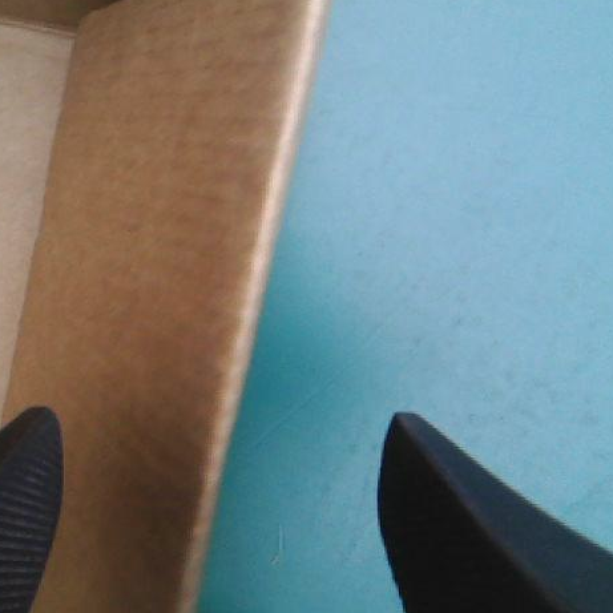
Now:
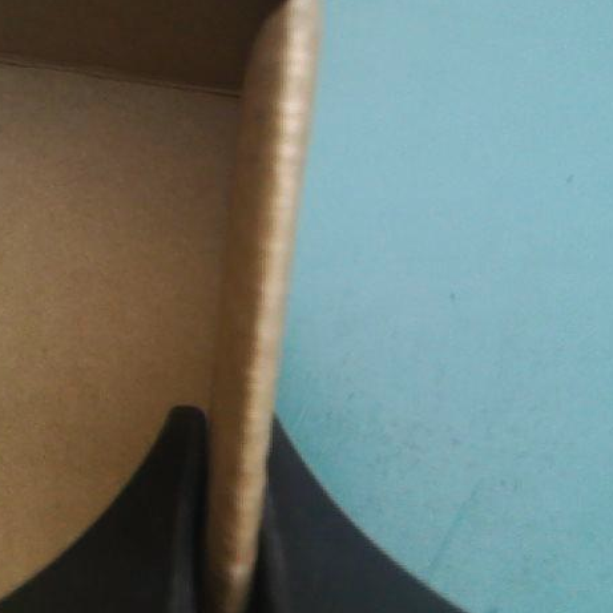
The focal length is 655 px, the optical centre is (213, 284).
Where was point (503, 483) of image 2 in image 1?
[608, 477]
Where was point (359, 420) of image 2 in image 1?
[425, 354]
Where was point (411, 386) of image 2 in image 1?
[514, 320]
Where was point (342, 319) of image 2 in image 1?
[436, 203]
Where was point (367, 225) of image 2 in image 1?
[512, 61]
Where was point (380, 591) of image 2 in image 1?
on the gripper
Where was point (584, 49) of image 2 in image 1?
out of view
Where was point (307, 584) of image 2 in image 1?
on the gripper
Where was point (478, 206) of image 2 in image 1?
out of view
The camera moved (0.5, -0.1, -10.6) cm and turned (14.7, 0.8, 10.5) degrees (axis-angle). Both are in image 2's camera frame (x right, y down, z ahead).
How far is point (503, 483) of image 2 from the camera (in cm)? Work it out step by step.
In image 1: (608, 477)
Lens distortion: small
With the camera's turn undone = (608, 477) rotated by (-14.7, -0.8, -10.5) degrees = (682, 589)
Shift in x = 682 - 503 = 179 px
Pixels from centre = 682 - 213 = 469 px
Depth = (focal length · move right - pixels from centre · move ahead) / shift = (655 · 0.5 - 469 · (-10.6)) / 179 = (327.5 - (-4971.4)) / 179 = 5298.9 / 179 = 29.6 cm
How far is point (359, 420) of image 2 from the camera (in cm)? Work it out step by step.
In image 1: (425, 354)
Lens distortion: small
With the camera's turn undone = (425, 354) rotated by (-14.7, -0.8, -10.5) degrees = (452, 489)
Shift in x = 452 - 359 = 93 px
Pixels from centre = 452 - 213 = 239 px
Depth = (focal length · move right - pixels from centre · move ahead) / shift = (655 · 0.5 - 239 · (-10.6)) / 93 = (327.5 - (-2533.4)) / 93 = 2860.9 / 93 = 30.8 cm
